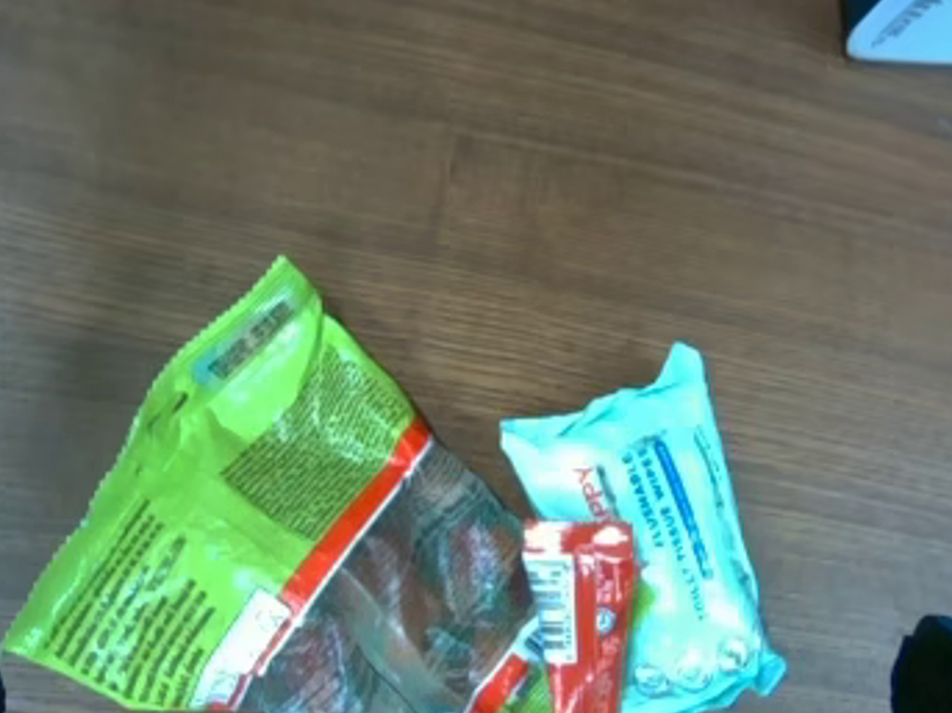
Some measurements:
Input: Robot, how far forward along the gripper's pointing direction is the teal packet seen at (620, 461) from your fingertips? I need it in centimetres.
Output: The forward distance from the fingertips along the gripper's axis to the teal packet seen at (620, 461) is 18.6 cm.
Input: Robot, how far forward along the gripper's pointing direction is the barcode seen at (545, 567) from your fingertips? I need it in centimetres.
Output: The forward distance from the fingertips along the gripper's axis to the barcode seen at (545, 567) is 15.2 cm.
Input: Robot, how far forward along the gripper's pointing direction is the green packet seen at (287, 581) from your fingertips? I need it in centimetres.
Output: The forward distance from the fingertips along the gripper's axis to the green packet seen at (287, 581) is 13.6 cm.
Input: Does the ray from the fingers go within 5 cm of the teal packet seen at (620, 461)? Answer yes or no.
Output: no
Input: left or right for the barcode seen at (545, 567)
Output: The barcode seen at (545, 567) lies to the gripper's right.
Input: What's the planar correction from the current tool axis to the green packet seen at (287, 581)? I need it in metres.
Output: Aligning the claw with the green packet seen at (287, 581) in the gripper frame takes 0.048 m left and 0.104 m down.
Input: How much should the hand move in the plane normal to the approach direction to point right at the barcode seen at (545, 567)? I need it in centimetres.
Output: In the gripper's frame, pointing the fingers straight at the barcode seen at (545, 567) calls for a shift of 2.9 cm right and 11.1 cm down.
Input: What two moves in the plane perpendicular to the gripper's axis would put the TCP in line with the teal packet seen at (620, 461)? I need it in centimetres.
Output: The in-plane displacement from the gripper axis to the teal packet seen at (620, 461) amounts to 5.7 cm right and 9.5 cm down.
